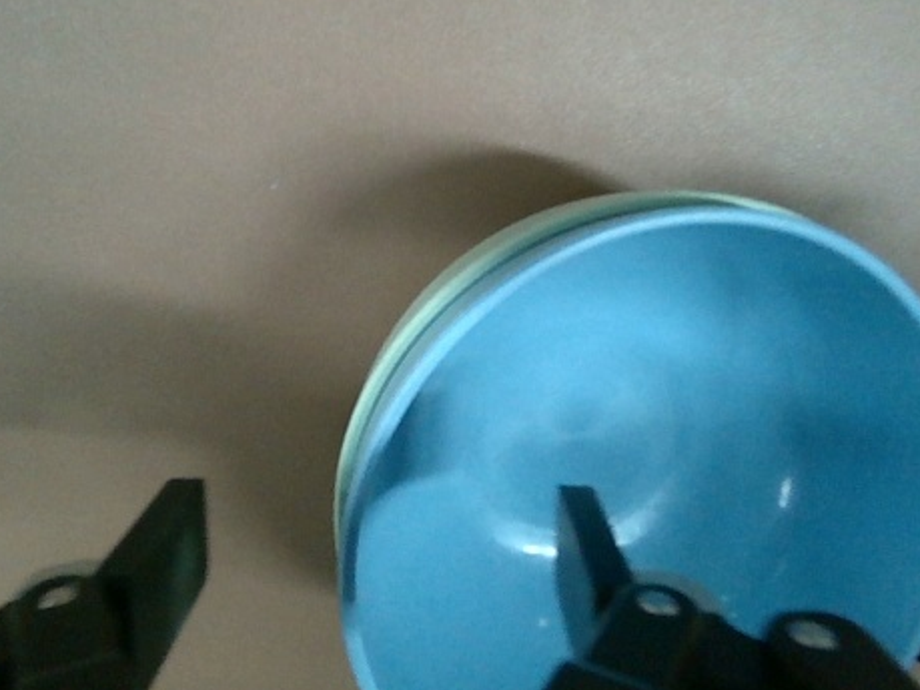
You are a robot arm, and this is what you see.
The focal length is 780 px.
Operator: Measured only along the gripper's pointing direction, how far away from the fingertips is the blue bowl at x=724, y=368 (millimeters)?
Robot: 30 mm
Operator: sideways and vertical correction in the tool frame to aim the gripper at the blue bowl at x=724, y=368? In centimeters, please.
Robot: right 8.3 cm, up 3.0 cm
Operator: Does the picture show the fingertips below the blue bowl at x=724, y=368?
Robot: yes
